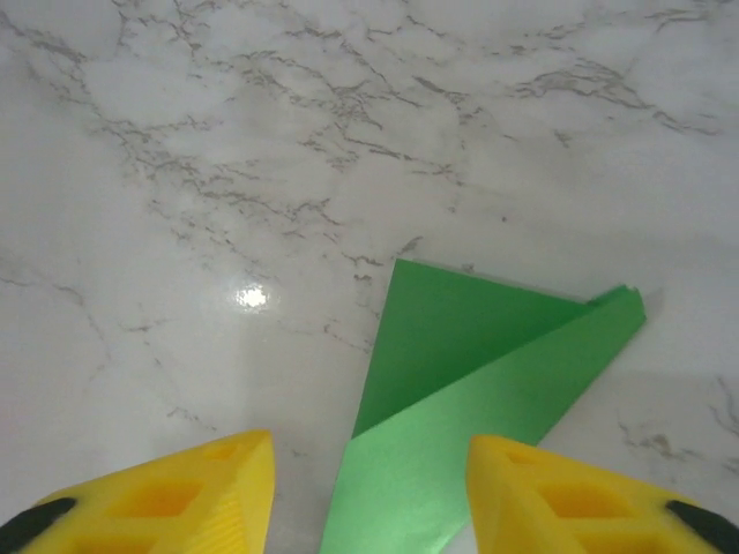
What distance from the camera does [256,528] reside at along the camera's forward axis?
0.272ft

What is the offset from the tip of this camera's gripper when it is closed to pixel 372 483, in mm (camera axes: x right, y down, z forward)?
(0, 30, 55)

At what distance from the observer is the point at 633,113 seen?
15.1cm

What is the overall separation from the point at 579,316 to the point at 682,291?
36 millimetres

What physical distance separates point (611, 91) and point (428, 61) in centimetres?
6.4

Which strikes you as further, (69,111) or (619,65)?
(69,111)

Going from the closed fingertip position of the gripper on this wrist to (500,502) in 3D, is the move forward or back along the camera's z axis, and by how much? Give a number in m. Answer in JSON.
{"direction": "back", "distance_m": 0.021}

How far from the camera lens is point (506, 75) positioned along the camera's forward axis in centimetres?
16.2

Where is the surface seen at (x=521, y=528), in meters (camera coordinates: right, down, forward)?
(0.021, 0.034, 0.063)

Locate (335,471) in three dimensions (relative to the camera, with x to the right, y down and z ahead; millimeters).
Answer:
(-13, 74, 175)

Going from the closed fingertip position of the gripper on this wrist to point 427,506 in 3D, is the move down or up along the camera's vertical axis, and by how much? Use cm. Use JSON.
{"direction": "down", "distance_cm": 3.9}

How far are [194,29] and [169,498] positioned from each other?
0.195m

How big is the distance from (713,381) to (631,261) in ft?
0.149

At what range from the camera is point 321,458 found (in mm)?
177

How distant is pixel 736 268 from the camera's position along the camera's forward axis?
143mm

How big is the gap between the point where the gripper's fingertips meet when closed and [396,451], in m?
0.057

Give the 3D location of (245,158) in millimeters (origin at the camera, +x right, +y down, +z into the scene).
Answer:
(-51, -51, 188)

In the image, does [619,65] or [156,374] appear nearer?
[619,65]

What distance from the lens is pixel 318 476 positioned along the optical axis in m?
0.178

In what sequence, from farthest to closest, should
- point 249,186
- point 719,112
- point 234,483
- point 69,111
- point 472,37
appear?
point 69,111, point 249,186, point 472,37, point 719,112, point 234,483

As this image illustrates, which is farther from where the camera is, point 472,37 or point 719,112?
point 472,37

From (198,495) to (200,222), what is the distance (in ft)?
0.481

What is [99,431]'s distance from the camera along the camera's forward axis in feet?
0.673

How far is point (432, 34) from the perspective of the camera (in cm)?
16.9

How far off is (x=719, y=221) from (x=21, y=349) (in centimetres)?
29.5

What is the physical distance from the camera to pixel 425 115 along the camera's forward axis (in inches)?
6.65

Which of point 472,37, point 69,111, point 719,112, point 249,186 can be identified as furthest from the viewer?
point 69,111
